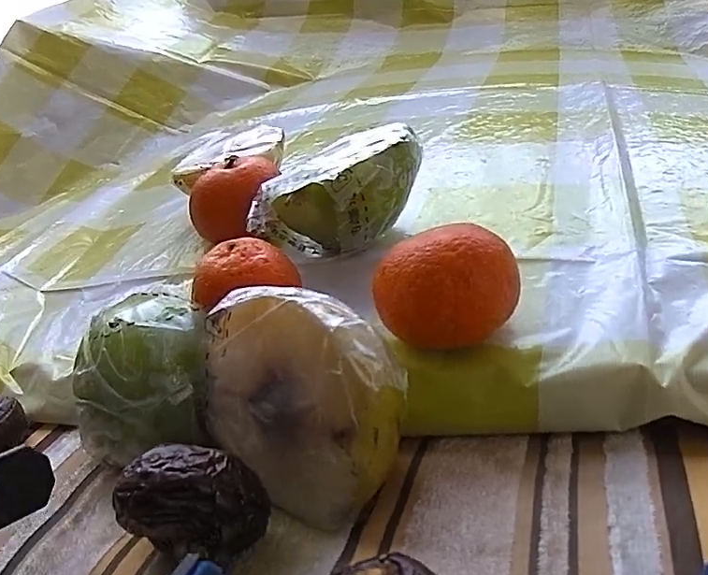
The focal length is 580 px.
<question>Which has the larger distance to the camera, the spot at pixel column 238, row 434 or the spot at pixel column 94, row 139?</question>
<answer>The spot at pixel column 94, row 139.</answer>
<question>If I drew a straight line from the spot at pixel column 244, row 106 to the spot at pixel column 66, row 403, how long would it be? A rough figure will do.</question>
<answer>38 centimeters.</answer>
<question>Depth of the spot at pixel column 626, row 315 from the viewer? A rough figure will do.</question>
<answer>16 centimeters.</answer>
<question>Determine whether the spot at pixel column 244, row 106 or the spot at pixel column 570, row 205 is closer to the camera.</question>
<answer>The spot at pixel column 570, row 205.</answer>
